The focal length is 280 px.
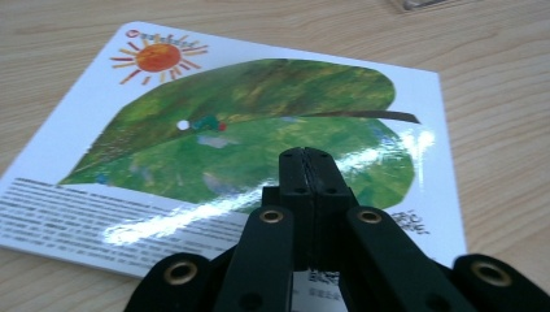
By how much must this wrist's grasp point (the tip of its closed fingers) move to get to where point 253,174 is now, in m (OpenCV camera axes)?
(-0.019, 0.000, 0.006)

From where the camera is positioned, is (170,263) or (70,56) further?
(70,56)

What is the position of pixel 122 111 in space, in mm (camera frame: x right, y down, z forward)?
(-71, -21, 131)

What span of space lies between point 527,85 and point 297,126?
0.521ft

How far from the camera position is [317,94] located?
0.467 feet

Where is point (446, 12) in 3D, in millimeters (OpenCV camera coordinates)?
(131, -110, 214)

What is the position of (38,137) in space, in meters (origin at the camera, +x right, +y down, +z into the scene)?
(-0.103, -0.008, 0.122)

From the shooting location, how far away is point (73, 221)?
10.5cm

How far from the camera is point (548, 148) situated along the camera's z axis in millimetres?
152

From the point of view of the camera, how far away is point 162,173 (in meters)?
0.12

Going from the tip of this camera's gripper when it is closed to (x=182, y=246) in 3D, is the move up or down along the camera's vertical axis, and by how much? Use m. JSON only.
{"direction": "down", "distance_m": 0.026}

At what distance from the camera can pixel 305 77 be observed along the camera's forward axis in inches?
5.82

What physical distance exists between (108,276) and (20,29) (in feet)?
0.56

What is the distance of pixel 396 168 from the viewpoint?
12.7 cm

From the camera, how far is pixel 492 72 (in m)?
0.18

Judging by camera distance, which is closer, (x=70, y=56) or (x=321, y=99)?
(x=321, y=99)

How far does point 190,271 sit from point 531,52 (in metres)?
0.26

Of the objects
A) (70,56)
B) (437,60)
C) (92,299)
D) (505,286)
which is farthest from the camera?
(437,60)

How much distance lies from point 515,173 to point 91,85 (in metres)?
0.22

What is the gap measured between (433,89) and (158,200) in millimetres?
148

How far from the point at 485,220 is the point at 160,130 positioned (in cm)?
15.4

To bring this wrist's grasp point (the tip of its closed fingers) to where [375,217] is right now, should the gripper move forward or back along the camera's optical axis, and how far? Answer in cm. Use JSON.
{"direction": "back", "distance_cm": 4.2}

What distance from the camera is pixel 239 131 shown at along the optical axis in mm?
129

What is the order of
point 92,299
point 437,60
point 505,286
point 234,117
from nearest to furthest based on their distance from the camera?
point 505,286 → point 92,299 → point 234,117 → point 437,60

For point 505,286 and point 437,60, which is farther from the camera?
point 437,60

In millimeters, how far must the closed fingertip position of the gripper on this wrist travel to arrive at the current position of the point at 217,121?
47

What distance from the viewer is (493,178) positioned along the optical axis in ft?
0.46
